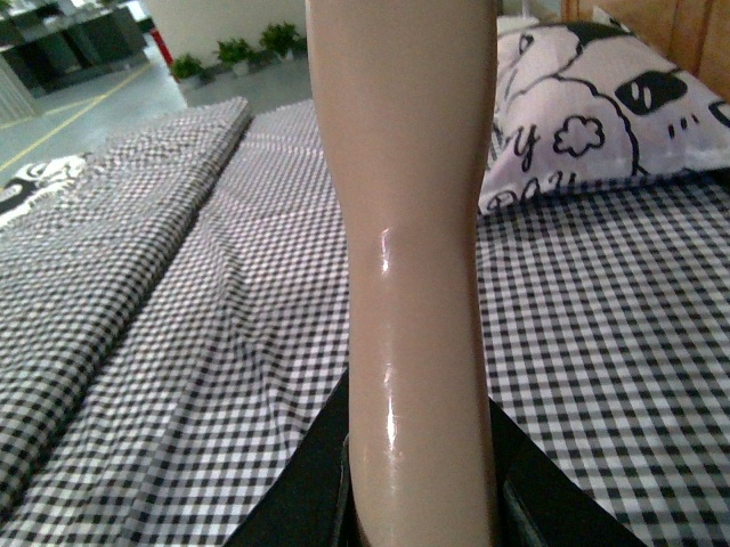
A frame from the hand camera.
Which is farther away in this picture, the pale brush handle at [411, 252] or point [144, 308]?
point [144, 308]
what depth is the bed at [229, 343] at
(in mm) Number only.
701
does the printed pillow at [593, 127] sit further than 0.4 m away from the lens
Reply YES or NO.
YES
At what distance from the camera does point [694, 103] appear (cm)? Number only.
59
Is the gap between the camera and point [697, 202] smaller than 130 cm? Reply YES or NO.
YES
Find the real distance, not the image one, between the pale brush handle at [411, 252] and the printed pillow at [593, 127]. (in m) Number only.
0.65
